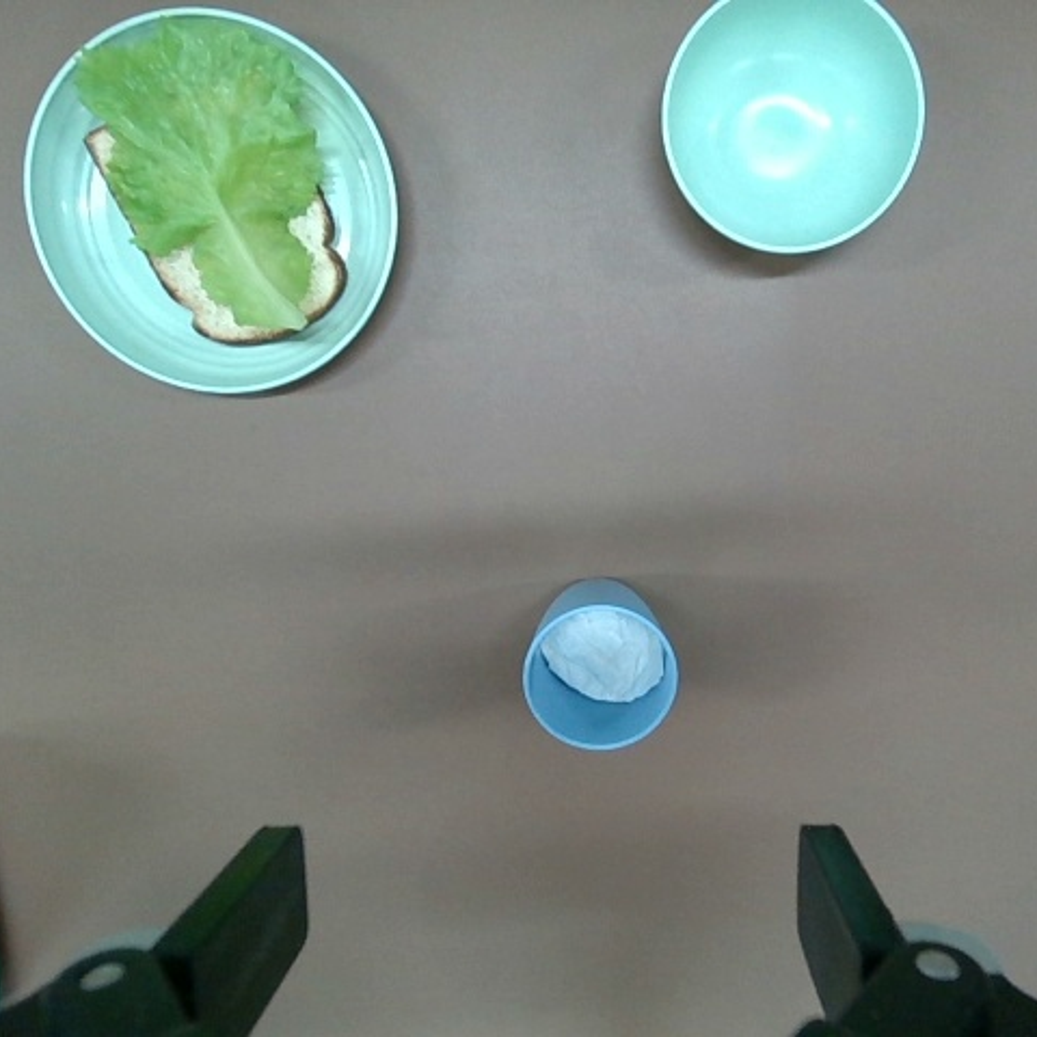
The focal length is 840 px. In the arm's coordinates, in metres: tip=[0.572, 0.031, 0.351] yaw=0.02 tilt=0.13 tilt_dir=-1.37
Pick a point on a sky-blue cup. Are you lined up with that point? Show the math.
Sky-blue cup: pixel (584, 722)
Where the gripper would land: (576, 502)
Gap right in the picture ≈ 0.003 m
Gap up in the picture ≈ -0.111 m
Picture right, in the arm's axes = (cos(yaw), sin(yaw)) = (cos(0.02), sin(0.02)) = (1.000, 0.020)
Picture up, in the arm's axes = (-sin(yaw), cos(yaw)) = (-0.020, 1.000)
Move = gap right · picture right + gap up · picture up = 0.003 · (1.000, 0.020) + (-0.111) · (-0.020, 1.000) = (0.005, -0.111) m
Target = tip + move = (0.572, 0.031) + (0.005, -0.111) = (0.577, -0.080) m
Length of the move = √(0.005² + (-0.111)²) = 0.111 m
Lined up (within 0.02 m)? 0.111 ≥ 0.02, so no
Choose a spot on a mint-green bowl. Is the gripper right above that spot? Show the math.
Mint-green bowl: pixel (796, 106)
Where the gripper would land: (576, 502)
Gap right in the picture ≈ 0.130 m
Gap up in the picture ≈ 0.224 m
Picture right, in the arm's axes = (cos(yaw), sin(yaw)) = (cos(0.02), sin(0.02)) = (1.000, 0.020)
Picture up, in the arm's axes = (-sin(yaw), cos(yaw)) = (-0.020, 1.000)
Move = gap right · picture right + gap up · picture up = 0.130 · (1.000, 0.020) + 0.224 · (-0.020, 1.000) = (0.126, 0.227) m
Target = tip + move = (0.572, 0.031) + (0.126, 0.227) = (0.698, 0.258) m
Length of the move = √(0.126² + 0.227²) = 0.260 m
Lined up (within 0.02 m)? 0.260 ≥ 0.02, so no
